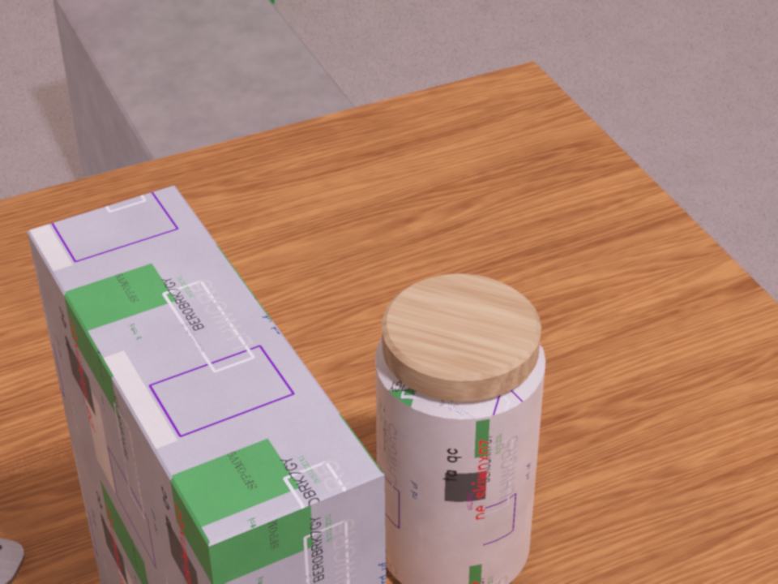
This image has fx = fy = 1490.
the point at [608, 5] vs the jar seen at [459, 429] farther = point at [608, 5]
the point at [446, 341] distance from the jar seen at [459, 429] (cm) = 3.5
the point at [25, 278] camera distance (cm) = 83.2
Distance (the point at [608, 5], the point at [109, 519]) (cm) = 246.5
depth reading for the point at [109, 519] (cm) = 55.1
depth of the point at [446, 341] (cm) = 58.4
closer: the point at [139, 423] or the point at [249, 119] = point at [139, 423]
3D dist the point at [139, 423] to the point at [84, 148] (cm) = 189.0
